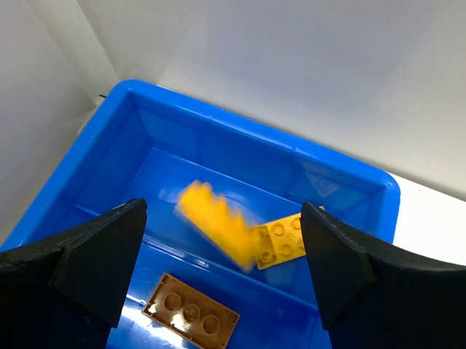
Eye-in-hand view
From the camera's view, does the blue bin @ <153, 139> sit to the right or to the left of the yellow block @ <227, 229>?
left
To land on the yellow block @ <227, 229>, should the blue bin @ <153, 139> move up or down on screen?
down
